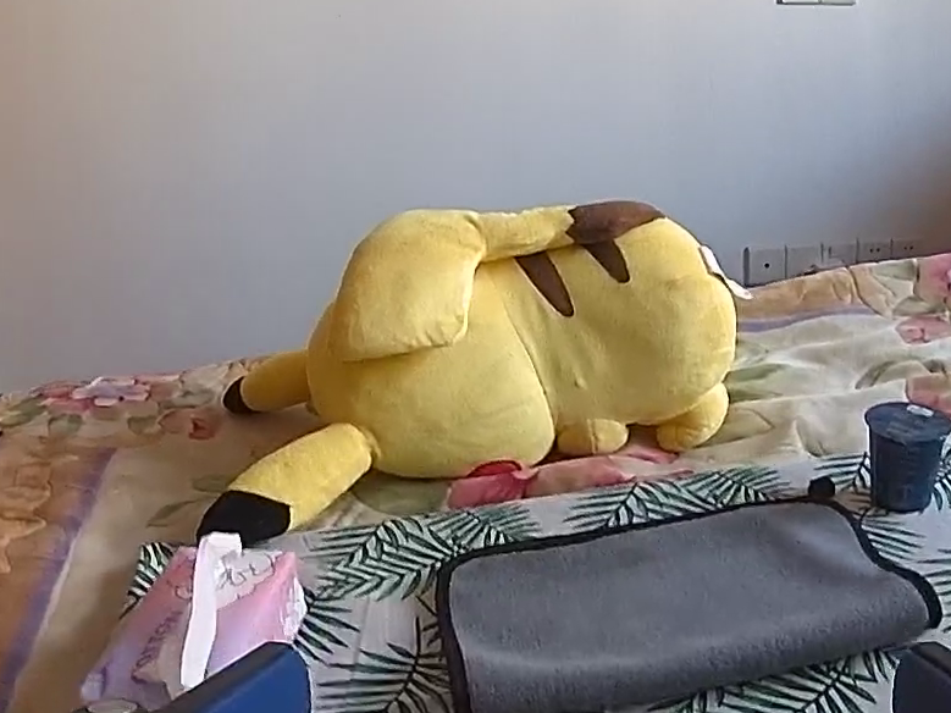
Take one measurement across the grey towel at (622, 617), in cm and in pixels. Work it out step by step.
Real size ~ 27.0 cm
Edges: (445, 646), (900, 572)
Apparent size = sqrt((900 - 445)**2 + (646 - 572)**2) = 461 px
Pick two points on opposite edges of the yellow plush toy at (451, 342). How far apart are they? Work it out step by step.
Real size ~ 21.1 cm
Edges: (422, 211), (478, 465)
Apparent size = sqrt((478 - 422)**2 + (465 - 211)**2) = 260 px
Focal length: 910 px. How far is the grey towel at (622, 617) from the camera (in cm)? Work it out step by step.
Depth = focal length * real size / apparent size = 910 * 27.0 / 461 = 53.3 cm
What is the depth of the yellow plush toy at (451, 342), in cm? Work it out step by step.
Depth = focal length * real size / apparent size = 910 * 21.1 / 260 = 73.8 cm
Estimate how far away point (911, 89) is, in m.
1.651
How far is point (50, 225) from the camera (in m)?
1.471
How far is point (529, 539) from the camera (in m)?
0.614
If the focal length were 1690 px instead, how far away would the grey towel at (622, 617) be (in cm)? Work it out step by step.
Depth = focal length * real size / apparent size = 1690 * 27.0 / 461 = 99.0 cm
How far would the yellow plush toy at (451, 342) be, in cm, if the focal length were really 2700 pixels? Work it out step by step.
Depth = focal length * real size / apparent size = 2700 * 21.1 / 260 = 219.1 cm
